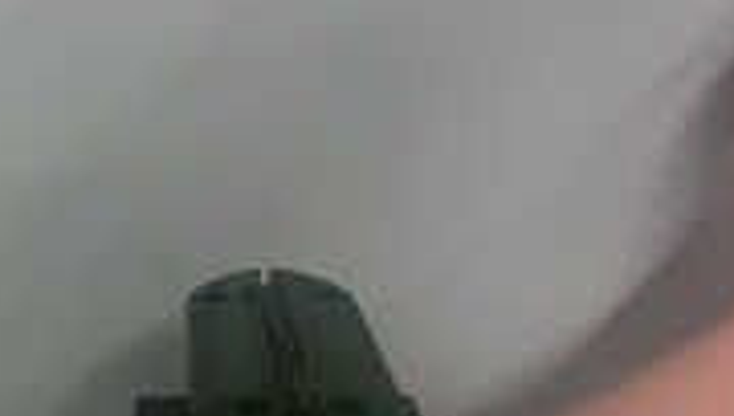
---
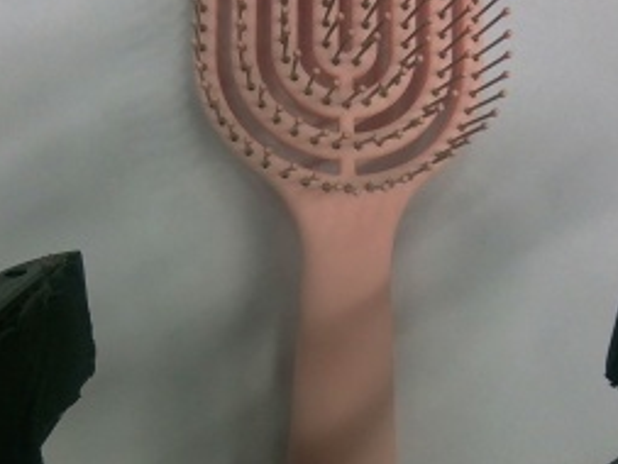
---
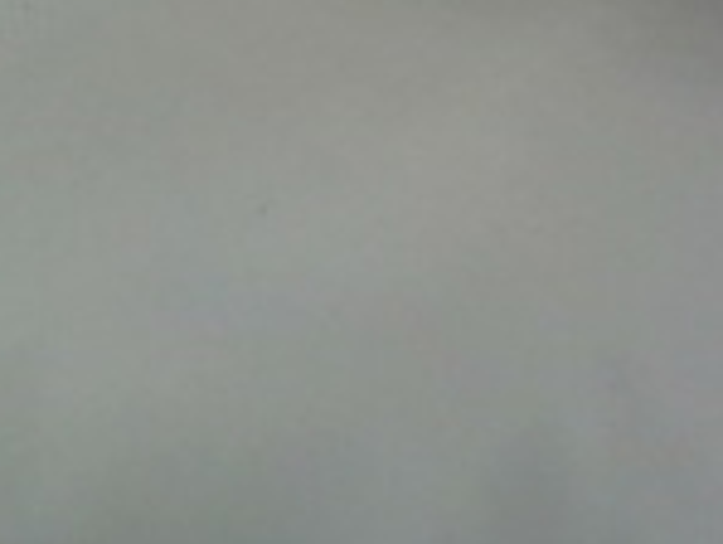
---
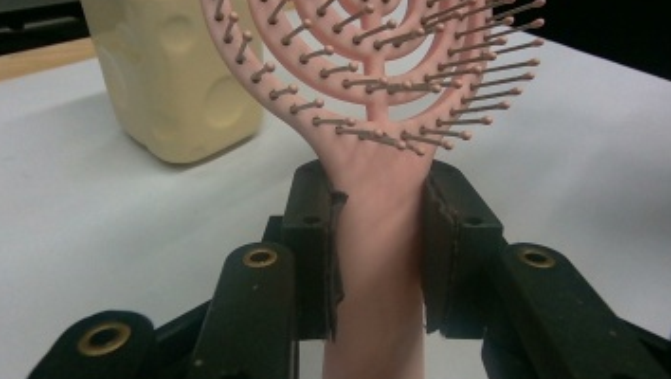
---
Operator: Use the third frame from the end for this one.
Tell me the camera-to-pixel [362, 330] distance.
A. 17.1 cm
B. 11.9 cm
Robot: B.
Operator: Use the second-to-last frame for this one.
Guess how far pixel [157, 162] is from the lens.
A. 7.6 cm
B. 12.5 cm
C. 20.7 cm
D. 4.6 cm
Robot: C.
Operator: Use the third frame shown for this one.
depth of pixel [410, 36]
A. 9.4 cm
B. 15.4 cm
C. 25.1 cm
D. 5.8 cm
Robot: C.
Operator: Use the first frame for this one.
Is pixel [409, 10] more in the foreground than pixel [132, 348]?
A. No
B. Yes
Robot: A.
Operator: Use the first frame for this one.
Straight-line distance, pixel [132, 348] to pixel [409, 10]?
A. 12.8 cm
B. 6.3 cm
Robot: B.
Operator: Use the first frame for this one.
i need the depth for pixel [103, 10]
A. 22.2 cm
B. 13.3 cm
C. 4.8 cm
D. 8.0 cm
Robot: B.
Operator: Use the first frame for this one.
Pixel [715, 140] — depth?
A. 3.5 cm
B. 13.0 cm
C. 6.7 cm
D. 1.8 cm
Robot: B.
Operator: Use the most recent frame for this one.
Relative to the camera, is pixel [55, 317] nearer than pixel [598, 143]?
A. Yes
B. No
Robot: A.
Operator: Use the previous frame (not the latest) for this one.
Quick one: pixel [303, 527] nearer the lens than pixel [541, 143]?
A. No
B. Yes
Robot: B.
